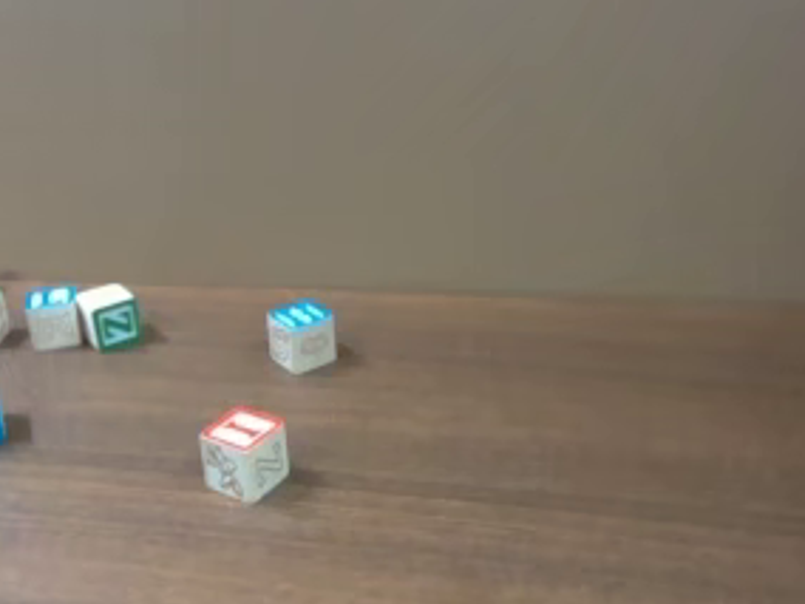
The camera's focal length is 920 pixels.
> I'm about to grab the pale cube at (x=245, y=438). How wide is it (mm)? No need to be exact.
40 millimeters
